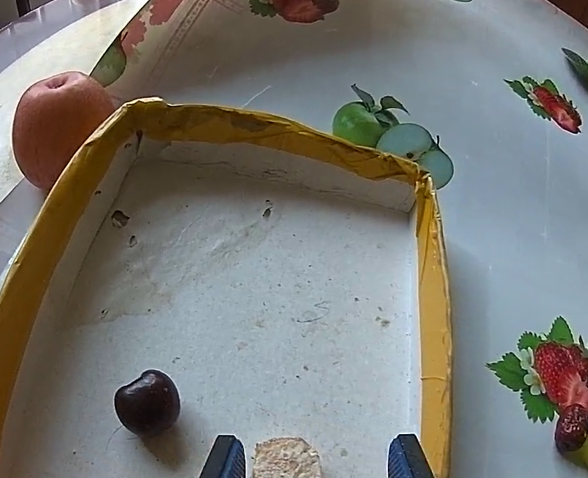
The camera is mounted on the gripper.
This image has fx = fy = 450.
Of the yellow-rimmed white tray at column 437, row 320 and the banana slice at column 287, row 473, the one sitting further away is the yellow-rimmed white tray.
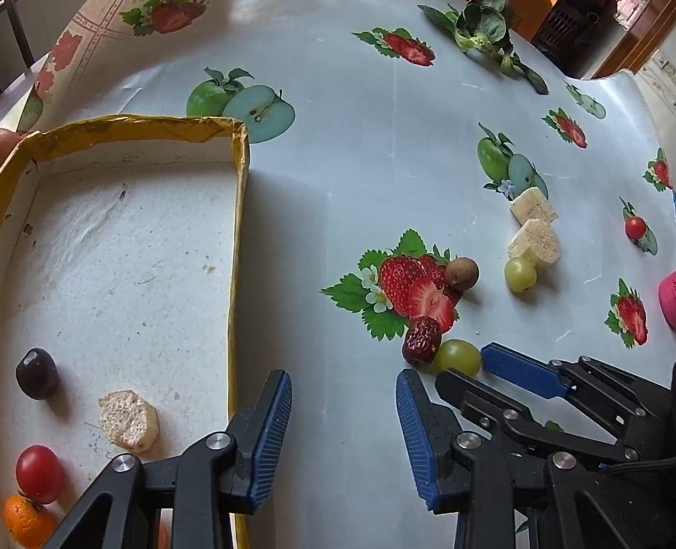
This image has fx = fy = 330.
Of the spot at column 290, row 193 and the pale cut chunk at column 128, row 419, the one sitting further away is the spot at column 290, row 193.
